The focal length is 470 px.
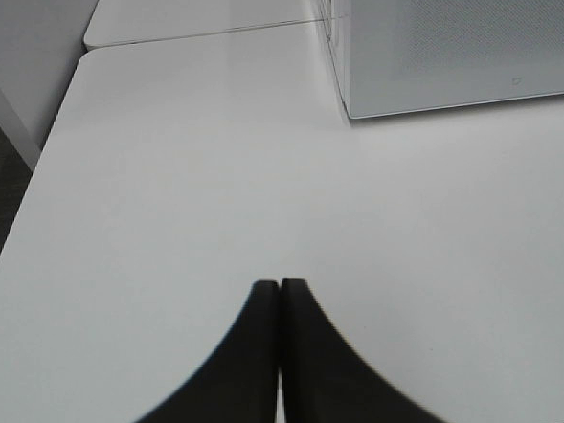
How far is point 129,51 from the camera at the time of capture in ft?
2.30

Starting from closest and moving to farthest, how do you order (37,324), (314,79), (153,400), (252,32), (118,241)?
(153,400) < (37,324) < (118,241) < (314,79) < (252,32)

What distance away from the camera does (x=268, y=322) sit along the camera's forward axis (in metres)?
0.10

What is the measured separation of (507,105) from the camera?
1.755 ft

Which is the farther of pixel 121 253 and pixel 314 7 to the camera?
pixel 314 7

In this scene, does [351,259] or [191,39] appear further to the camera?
[191,39]

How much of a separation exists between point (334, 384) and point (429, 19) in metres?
0.43

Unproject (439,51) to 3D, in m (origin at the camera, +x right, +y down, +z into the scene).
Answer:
(0.155, -0.158, 0.463)

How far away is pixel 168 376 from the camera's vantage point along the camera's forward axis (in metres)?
0.38

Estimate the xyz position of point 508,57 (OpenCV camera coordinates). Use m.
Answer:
(0.228, -0.154, 0.474)

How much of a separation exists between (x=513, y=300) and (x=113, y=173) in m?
0.42

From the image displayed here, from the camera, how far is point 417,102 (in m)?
0.51

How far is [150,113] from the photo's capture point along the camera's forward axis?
1.961 ft

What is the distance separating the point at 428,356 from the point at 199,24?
594mm

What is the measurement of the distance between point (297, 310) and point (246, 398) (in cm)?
3.2

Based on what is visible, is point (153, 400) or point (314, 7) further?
point (314, 7)

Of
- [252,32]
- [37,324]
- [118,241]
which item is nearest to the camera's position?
[37,324]

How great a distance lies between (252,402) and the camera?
6.8cm

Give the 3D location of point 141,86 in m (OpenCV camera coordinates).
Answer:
(-0.192, -0.170, 0.638)

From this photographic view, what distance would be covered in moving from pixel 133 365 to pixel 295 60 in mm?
438

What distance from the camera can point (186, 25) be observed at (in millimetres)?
733

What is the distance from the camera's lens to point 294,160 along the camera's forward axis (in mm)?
516

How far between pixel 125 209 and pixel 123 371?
17.6 centimetres
